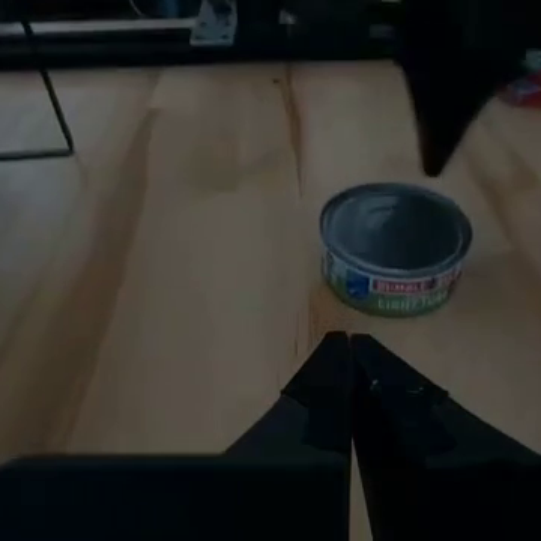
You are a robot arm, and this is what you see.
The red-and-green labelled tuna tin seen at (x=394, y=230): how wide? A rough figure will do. 75 millimetres.
